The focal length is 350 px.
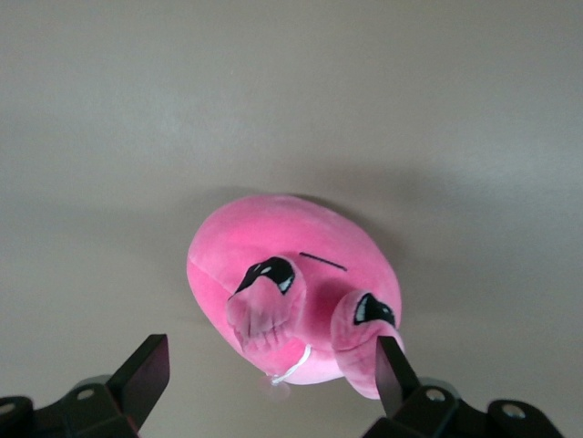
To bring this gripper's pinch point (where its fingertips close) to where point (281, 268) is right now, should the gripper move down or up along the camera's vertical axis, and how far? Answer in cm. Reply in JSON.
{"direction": "up", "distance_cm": 3.6}

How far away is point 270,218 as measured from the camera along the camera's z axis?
10.19 inches

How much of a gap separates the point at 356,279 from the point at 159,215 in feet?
0.75

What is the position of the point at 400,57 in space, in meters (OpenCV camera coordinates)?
(0.101, -0.157, 0.335)

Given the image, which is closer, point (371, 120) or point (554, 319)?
point (371, 120)

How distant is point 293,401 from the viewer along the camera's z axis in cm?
40.8

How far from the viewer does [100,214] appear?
37.0 cm

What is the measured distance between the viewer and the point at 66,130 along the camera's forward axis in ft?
1.16

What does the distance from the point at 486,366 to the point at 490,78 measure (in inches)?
12.08

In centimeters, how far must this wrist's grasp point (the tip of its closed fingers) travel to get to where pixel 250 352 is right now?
2.7

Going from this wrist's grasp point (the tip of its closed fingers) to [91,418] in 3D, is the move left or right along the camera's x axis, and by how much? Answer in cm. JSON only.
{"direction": "left", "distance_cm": 4.4}

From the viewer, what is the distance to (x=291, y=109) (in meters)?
0.35

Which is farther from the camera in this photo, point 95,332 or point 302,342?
point 95,332

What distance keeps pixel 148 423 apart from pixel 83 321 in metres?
0.15

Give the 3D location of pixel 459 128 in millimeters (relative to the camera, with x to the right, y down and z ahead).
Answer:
(163, -93, 346)

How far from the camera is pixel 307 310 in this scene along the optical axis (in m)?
0.23

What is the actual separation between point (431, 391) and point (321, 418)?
1.166ft

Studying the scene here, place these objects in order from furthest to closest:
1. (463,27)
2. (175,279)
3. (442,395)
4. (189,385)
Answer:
(189,385)
(175,279)
(463,27)
(442,395)

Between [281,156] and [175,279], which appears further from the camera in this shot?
[175,279]

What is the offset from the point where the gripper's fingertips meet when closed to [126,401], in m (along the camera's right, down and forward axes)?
(-0.045, -0.003, -0.049)

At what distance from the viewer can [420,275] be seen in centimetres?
37.6

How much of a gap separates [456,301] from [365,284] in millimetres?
191

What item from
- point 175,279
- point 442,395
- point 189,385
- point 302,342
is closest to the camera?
point 442,395

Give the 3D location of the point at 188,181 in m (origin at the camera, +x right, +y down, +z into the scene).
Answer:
(-0.109, -0.043, 0.362)

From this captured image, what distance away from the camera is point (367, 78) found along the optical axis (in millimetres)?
339

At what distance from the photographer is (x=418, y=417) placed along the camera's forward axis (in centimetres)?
9.4

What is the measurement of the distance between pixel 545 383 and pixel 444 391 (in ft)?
1.31
